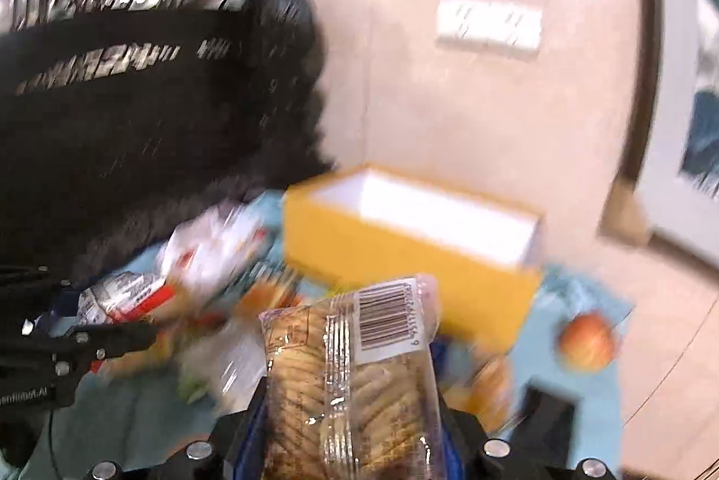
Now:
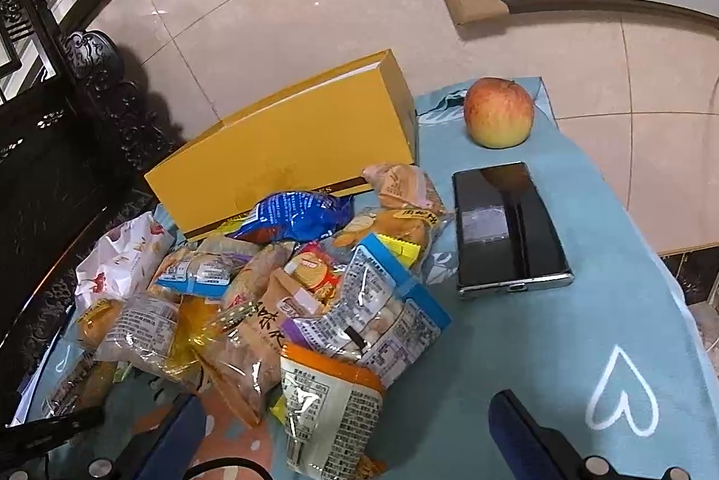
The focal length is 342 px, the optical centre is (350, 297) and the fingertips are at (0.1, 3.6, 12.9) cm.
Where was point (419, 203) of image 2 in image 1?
[498, 399]
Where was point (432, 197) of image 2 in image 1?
[507, 395]
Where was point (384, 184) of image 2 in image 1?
[484, 367]
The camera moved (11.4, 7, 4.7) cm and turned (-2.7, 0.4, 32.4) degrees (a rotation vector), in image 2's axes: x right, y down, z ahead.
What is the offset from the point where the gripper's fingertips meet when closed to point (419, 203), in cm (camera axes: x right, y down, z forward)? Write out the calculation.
Match in image 1: (498, 399)
Lens distortion: too large to triangulate
Depth by eye ≈ 25.8 cm
Right of the camera ≈ 5.4 cm
Down from the camera ≈ -7.4 cm
Offset = (right, down, depth) − fingertips = (5.4, -7.4, 25.8) − (0.1, 3.6, 12.9) = (5.3, -11.0, 12.9) cm
Is that point where the fingertips would close? no
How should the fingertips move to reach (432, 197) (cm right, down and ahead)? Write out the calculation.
Match in image 1: (507, 395)
Lens distortion: too large to triangulate
Depth by eye ≈ 26.7 cm
Right of the camera ≈ 6.8 cm
Down from the camera ≈ -8.2 cm
Offset = (right, down, depth) − fingertips = (6.8, -8.2, 26.7) − (0.1, 3.6, 12.9) = (6.7, -11.8, 13.8) cm
Is that point where the fingertips would close? no
